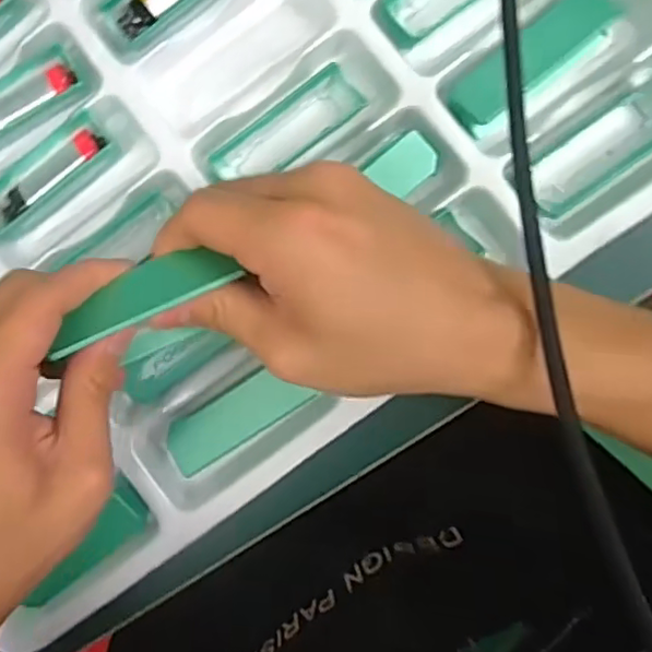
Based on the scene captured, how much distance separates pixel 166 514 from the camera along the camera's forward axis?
341 mm

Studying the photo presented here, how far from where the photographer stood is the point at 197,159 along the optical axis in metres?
0.316

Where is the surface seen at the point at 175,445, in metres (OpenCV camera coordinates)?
(-0.079, 0.057, 0.337)

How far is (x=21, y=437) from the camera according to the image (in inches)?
7.93

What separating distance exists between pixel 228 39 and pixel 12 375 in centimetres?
21.4

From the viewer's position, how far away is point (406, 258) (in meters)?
0.214

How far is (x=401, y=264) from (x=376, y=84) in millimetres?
160

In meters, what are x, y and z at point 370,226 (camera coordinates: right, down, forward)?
(0.012, -0.034, 0.210)

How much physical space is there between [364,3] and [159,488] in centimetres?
26.3

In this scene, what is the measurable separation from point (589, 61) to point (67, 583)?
368mm

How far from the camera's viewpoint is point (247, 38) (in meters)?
0.324

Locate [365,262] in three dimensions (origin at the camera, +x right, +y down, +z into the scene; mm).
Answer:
(10, -22, 206)

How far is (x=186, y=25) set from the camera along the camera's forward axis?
31.1cm

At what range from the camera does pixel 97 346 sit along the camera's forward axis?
231 mm

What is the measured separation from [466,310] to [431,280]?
0.015 meters

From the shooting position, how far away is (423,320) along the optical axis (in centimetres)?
21.5

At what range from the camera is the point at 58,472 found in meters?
0.213

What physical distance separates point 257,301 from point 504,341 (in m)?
0.081
